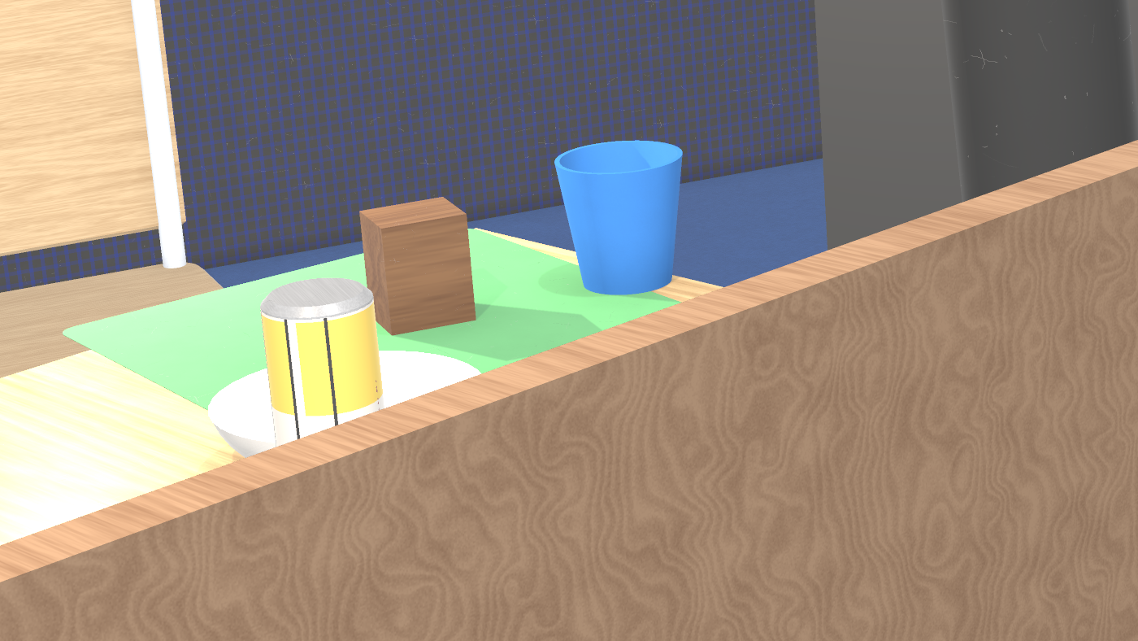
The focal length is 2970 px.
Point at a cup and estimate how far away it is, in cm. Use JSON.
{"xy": [622, 213], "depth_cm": 177.6}
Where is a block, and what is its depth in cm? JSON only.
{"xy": [418, 265], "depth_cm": 175.3}
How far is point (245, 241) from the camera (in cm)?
522.5
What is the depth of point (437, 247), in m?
1.754
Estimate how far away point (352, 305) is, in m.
1.375
